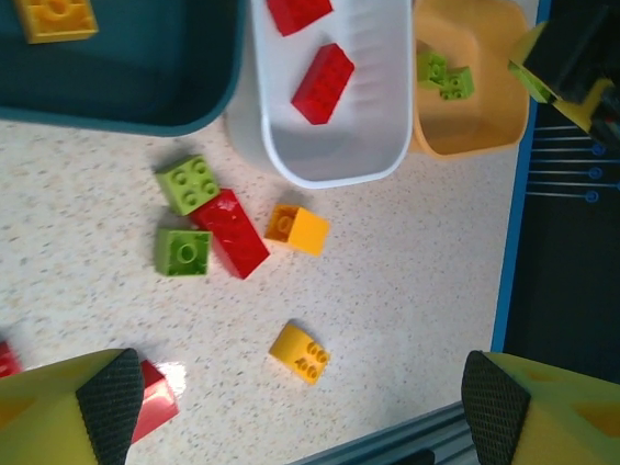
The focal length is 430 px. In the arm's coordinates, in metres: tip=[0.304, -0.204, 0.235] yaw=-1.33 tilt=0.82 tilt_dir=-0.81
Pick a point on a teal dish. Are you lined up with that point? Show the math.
Teal dish: pixel (110, 95)
Going straight down, the gripper lands at: (54, 245)
Offset right in the image: about 0.035 m
Offset up in the image: about 0.091 m
Image right, in the arm's axes = (cos(yaw), sin(yaw)) = (cos(-1.33), sin(-1.33)) = (0.238, -0.971)
Image up, in the arm's axes = (-sin(yaw), cos(yaw)) = (0.971, 0.238)
Move = offset right * image right + offset up * image up = 0.035 * (0.238, -0.971) + 0.091 * (0.971, 0.238) = (0.097, -0.012) m
Target = tip + move = (0.304, -0.204) + (0.097, -0.012) = (0.401, -0.216) m
Length of the move = sqrt(0.097^2 + (-0.012)^2) = 0.098 m
Lined up (within 0.02 m)? 0.098 >= 0.02, so no
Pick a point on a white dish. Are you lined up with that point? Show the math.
White dish: pixel (368, 19)
Going straight down, the gripper lands at: (54, 245)
Offset right in the image: about 0.252 m
Offset up in the image: about 0.181 m
Image right, in the arm's axes = (cos(yaw), sin(yaw)) = (cos(-1.33), sin(-1.33)) = (0.238, -0.971)
Image up, in the arm's axes = (-sin(yaw), cos(yaw)) = (0.971, 0.238)
Move = offset right * image right + offset up * image up = 0.252 * (0.238, -0.971) + 0.181 * (0.971, 0.238) = (0.236, -0.202) m
Target = tip + move = (0.304, -0.204) + (0.236, -0.202) = (0.540, -0.406) m
Length of the move = sqrt(0.236^2 + (-0.202)^2) = 0.311 m
Lined up (within 0.02 m)? 0.311 >= 0.02, so no
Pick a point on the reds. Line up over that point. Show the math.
Reds: pixel (323, 83)
Going straight down, the gripper lands at: (54, 245)
Offset right in the image: about 0.202 m
Offset up in the image: about 0.118 m
Image right, in the arm's axes = (cos(yaw), sin(yaw)) = (cos(-1.33), sin(-1.33)) = (0.238, -0.971)
Image up, in the arm's axes = (-sin(yaw), cos(yaw)) = (0.971, 0.238)
Move = offset right * image right + offset up * image up = 0.202 * (0.238, -0.971) + 0.118 * (0.971, 0.238) = (0.163, -0.168) m
Target = tip + move = (0.304, -0.204) + (0.163, -0.168) = (0.467, -0.372) m
Length of the move = sqrt(0.163^2 + (-0.168)^2) = 0.234 m
Already lined up (within 0.02 m)? 0.234 >= 0.02, so no
